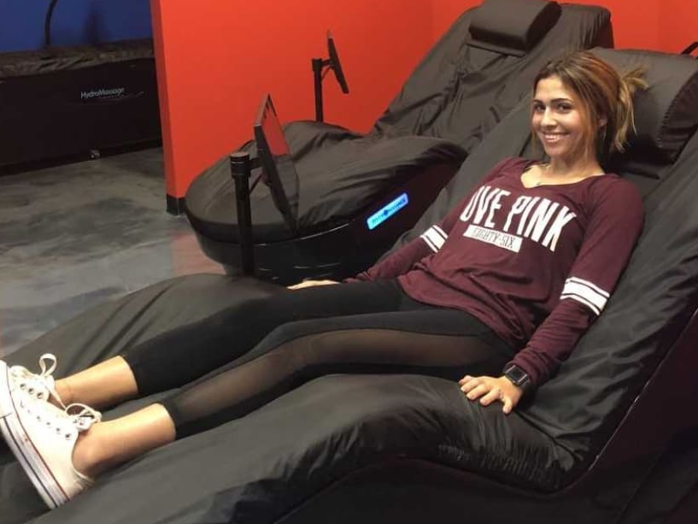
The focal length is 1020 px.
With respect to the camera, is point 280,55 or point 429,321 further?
point 280,55

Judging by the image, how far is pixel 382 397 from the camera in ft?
5.16

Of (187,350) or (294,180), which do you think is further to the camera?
(294,180)

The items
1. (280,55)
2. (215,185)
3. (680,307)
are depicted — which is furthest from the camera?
(280,55)

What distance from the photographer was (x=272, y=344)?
174cm

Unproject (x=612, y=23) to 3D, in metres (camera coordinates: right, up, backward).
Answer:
(0.92, 0.83, -3.53)

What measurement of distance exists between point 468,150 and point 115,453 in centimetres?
184

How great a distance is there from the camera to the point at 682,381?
1.76 m

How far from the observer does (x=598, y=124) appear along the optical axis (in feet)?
6.56

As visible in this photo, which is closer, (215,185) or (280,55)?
(215,185)

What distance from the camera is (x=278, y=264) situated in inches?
112

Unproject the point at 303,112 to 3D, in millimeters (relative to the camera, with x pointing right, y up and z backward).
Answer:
(-195, 644, -4413)

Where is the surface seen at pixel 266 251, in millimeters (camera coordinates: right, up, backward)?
(-225, 28, -2824)

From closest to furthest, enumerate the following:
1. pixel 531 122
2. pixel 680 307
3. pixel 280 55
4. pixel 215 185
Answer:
pixel 680 307
pixel 531 122
pixel 215 185
pixel 280 55

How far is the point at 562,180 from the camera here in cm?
199

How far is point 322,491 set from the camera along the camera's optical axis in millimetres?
1491

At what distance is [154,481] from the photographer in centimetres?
152

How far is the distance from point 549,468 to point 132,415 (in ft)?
2.22

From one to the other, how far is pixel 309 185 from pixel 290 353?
1224mm

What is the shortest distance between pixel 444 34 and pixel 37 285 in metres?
1.66

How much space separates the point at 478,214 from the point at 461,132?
1312mm

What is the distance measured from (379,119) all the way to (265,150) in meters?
1.55

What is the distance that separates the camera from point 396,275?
217cm
